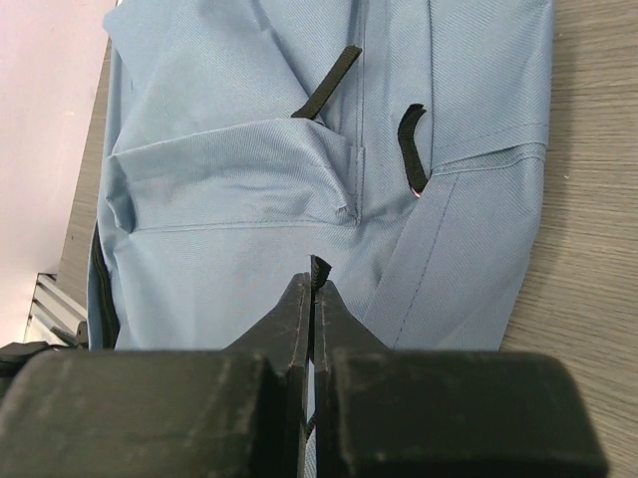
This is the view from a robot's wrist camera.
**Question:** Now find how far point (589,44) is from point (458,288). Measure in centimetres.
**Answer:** roughly 14.9 cm

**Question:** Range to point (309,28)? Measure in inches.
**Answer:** roughly 9.7 in

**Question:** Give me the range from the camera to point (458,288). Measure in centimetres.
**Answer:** roughly 18.5 cm

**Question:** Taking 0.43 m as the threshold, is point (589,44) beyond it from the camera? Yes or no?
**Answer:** no

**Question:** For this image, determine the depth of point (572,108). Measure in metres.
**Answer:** roughly 0.205 m

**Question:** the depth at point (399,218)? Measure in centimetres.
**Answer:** roughly 21.4 cm

